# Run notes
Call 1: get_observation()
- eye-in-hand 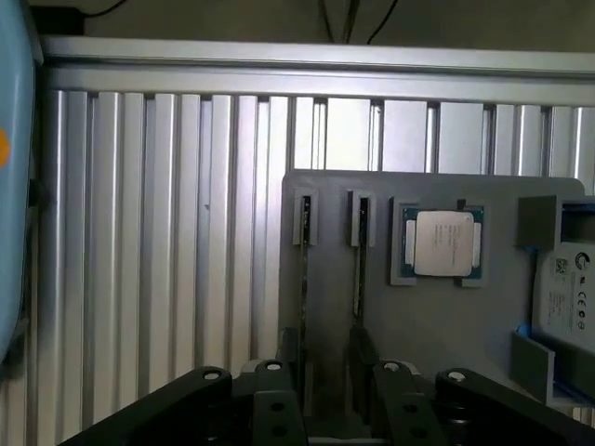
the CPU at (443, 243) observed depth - 9.3 inches
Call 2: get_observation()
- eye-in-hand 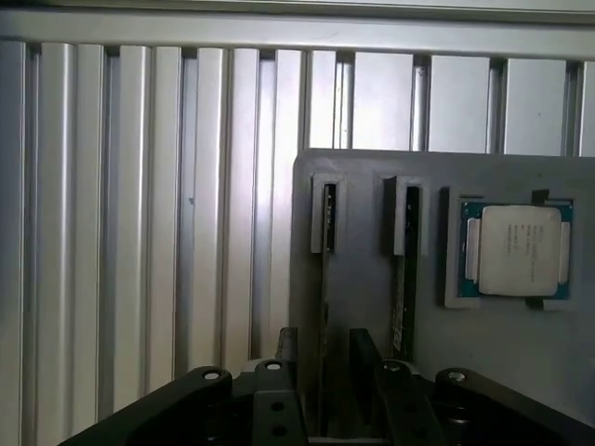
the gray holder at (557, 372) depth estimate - 7.2 inches
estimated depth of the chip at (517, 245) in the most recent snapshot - 6.6 inches
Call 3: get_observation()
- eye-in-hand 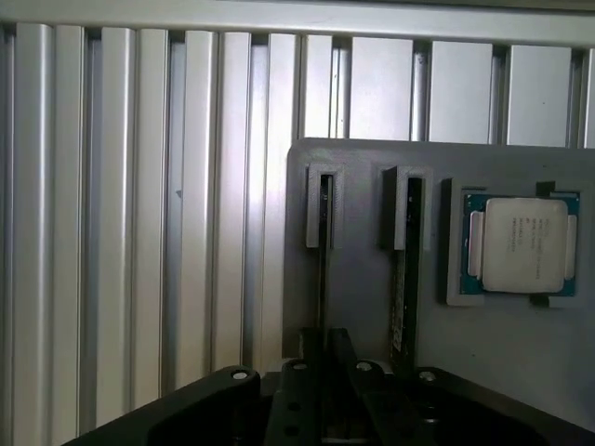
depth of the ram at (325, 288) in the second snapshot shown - 7.1 inches
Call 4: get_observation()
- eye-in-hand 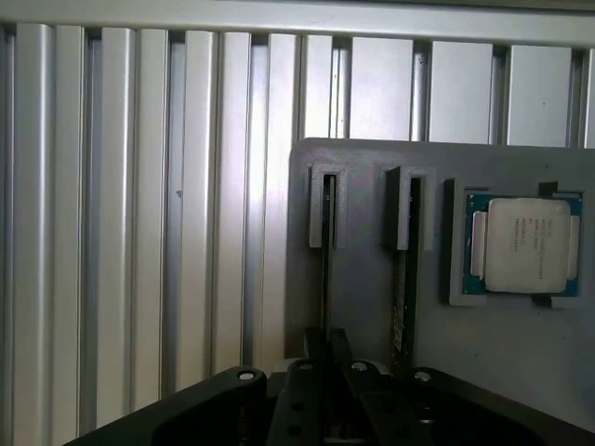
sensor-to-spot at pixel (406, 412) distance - 3.2 inches
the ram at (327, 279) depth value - 6.6 inches
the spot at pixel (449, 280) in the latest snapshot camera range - 6.8 inches
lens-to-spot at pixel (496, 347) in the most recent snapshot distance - 6.9 inches
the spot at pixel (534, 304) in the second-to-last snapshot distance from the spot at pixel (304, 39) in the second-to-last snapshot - 6.7 inches
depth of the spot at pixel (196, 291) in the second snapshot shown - 7.5 inches
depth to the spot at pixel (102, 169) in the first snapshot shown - 10.2 inches
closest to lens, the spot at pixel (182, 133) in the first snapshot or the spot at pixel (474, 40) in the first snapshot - the spot at pixel (182, 133) in the first snapshot
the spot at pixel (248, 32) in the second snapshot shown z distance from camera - 7.4 inches
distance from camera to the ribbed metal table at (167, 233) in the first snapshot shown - 10.2 inches
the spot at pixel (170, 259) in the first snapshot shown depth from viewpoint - 10.2 inches
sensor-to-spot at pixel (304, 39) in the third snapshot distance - 7.1 inches
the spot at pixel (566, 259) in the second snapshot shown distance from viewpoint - 6.7 inches
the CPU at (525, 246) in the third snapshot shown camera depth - 6.3 inches
